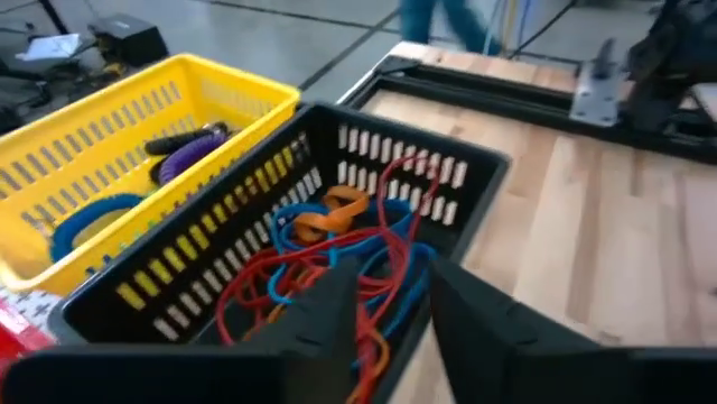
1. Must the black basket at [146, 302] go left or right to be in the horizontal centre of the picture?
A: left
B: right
B: right
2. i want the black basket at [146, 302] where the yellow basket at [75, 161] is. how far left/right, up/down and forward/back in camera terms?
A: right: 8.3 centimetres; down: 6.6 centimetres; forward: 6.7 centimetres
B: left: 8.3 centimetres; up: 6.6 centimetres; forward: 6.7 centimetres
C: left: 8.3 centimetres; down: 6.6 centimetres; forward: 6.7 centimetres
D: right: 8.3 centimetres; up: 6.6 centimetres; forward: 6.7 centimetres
B: left: 8.3 centimetres; up: 6.6 centimetres; forward: 6.7 centimetres
